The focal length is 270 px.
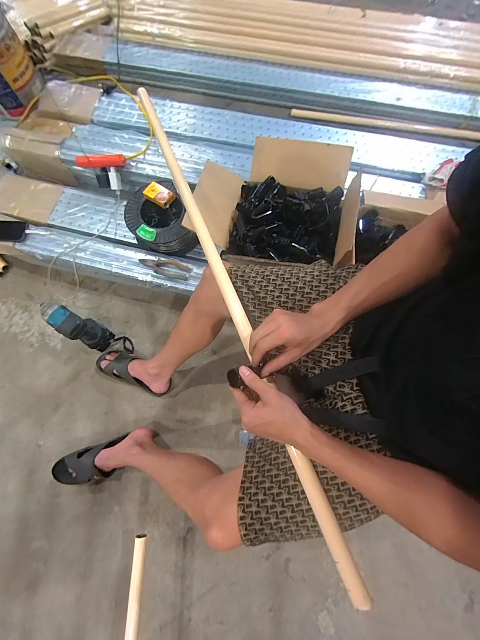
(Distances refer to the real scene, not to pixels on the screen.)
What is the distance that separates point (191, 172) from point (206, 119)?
13.01 inches

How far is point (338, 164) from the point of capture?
808mm

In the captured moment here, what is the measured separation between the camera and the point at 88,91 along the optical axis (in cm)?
113.6

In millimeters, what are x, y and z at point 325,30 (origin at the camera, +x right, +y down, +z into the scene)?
(376, -1273, 1203)

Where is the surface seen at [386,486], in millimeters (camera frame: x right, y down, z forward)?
(177, 200, 330)

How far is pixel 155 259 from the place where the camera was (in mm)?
869

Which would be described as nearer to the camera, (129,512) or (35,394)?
(129,512)

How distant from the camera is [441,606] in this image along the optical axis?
715 millimetres

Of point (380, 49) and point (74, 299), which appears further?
point (380, 49)

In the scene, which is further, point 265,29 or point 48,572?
point 265,29

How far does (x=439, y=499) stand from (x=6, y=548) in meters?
1.08

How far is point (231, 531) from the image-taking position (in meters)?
0.44

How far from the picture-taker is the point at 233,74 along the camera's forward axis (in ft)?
3.96

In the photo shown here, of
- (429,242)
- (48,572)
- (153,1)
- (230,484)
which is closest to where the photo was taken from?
(429,242)

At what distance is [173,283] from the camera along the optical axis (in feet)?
2.80

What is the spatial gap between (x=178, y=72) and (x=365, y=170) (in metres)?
0.94

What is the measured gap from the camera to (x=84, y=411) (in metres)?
0.88

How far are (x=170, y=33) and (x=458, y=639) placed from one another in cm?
229.1

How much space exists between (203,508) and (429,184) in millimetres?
1241

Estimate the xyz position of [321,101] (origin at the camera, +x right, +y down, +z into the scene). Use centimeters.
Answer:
(35.6, -95.3, 119.4)

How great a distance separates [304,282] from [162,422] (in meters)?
0.65

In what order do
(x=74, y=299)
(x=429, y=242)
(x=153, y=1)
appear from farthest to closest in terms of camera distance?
(x=153, y=1) → (x=74, y=299) → (x=429, y=242)

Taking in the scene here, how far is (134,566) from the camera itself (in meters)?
0.63
